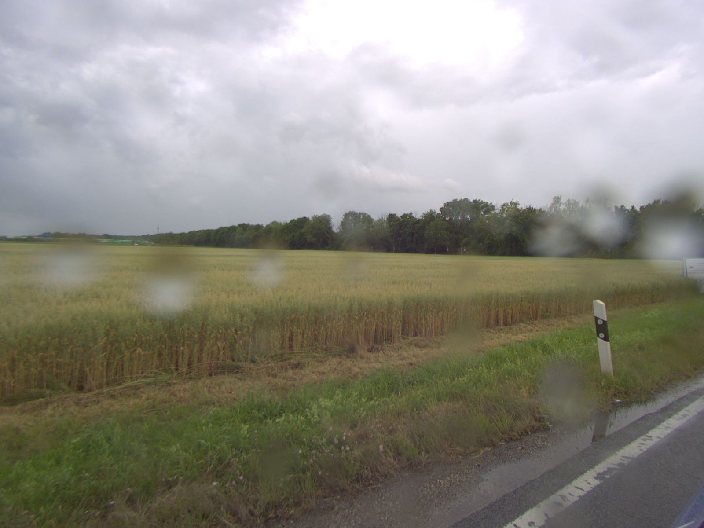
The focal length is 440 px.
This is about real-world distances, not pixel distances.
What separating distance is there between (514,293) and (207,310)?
8087mm

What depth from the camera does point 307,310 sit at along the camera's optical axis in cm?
784

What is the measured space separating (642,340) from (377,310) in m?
4.61

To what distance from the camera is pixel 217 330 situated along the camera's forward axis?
21.8ft

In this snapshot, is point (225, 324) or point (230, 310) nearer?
point (225, 324)

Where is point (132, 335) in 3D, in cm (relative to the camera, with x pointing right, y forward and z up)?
(-292, 599, -92)

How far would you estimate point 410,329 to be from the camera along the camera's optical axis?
936cm

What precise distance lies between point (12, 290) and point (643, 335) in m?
11.3

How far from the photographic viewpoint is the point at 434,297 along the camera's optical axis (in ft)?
32.2

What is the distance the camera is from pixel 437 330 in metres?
9.73

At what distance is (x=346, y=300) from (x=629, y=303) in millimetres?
12595

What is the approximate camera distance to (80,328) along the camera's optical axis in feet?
19.4

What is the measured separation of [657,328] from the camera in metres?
8.60

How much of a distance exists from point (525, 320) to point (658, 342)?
495 centimetres

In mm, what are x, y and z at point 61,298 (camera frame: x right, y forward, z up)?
(-4799, 7506, -542)

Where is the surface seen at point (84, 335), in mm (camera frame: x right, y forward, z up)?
(-3495, 5932, -894)

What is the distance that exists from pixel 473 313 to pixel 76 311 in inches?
320

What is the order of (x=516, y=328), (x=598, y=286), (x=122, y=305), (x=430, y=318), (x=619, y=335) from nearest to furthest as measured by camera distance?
(x=122, y=305) → (x=619, y=335) → (x=430, y=318) → (x=516, y=328) → (x=598, y=286)

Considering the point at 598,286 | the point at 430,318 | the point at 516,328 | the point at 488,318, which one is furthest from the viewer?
the point at 598,286

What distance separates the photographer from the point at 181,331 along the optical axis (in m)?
6.64

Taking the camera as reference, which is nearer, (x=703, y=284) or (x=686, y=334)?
(x=686, y=334)

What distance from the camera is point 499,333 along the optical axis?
32.2 feet

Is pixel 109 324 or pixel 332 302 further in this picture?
pixel 332 302
